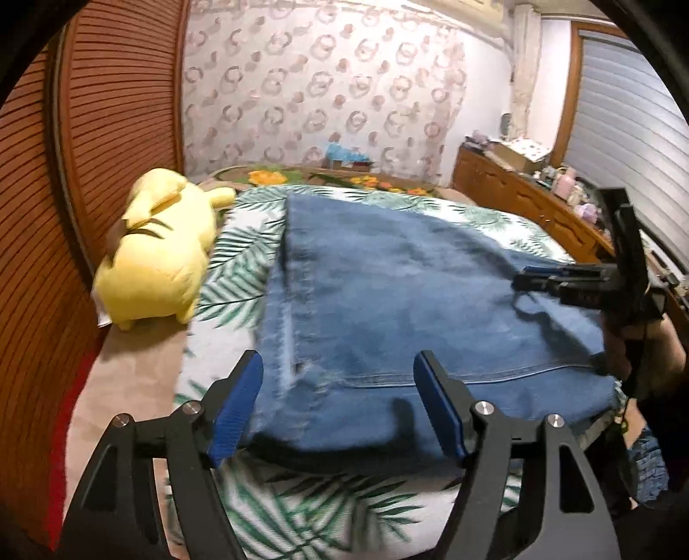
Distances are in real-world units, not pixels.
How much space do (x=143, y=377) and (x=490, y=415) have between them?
0.470 meters

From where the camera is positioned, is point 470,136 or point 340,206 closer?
point 340,206

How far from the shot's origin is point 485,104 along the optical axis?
1.548 metres

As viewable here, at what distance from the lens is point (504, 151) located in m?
1.426

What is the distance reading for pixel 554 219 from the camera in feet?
3.568

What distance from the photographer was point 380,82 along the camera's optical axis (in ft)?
4.775

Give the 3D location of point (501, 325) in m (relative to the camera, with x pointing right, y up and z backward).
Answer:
(0.129, -0.028, -0.180)

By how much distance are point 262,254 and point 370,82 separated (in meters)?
1.895

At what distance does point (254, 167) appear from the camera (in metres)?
1.190

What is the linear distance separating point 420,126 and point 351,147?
57.7cm

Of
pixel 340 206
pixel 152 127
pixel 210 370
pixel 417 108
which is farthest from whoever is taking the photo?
pixel 417 108

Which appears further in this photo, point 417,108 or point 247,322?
point 417,108

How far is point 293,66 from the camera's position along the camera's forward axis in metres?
1.307

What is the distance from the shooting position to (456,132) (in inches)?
67.95

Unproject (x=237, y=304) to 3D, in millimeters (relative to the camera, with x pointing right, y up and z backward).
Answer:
(-80, -12, -200)

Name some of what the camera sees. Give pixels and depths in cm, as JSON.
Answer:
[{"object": "white bedspread", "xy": [241, 258], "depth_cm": 24.5}, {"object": "wooden dresser", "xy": [525, 202], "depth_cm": 129.1}]

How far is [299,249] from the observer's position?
7.66 inches

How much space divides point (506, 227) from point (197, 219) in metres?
0.617
